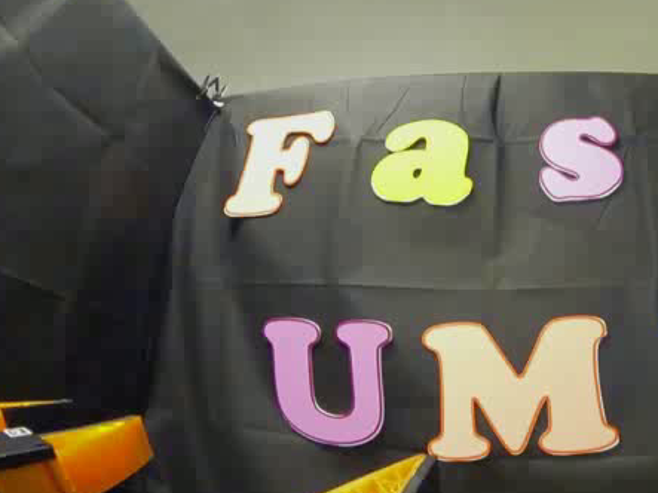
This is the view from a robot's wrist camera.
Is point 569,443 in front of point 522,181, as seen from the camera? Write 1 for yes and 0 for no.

1

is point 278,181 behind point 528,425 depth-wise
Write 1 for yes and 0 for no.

1

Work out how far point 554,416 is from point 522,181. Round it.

56 cm

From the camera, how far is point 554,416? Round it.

75 cm

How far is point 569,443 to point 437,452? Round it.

25 cm

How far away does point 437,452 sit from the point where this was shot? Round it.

82 cm

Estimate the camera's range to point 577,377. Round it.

76 cm

